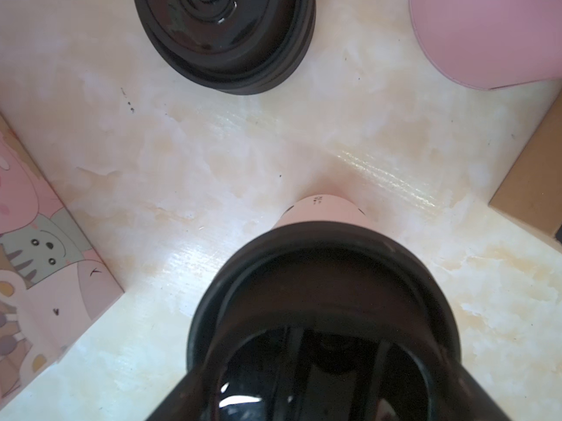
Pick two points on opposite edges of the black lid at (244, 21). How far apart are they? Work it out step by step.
True size ≈ 8.1 cm
Edge pixels: (141, 21), (314, 21)
Apparent size = 314 - 141 = 173 px
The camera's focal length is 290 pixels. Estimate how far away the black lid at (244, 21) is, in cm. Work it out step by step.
Depth = focal length × true size / apparent size = 290 × 8.1 / 173 = 13.6 cm
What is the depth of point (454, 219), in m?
0.199
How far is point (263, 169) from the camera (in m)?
0.190
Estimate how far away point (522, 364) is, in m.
0.226
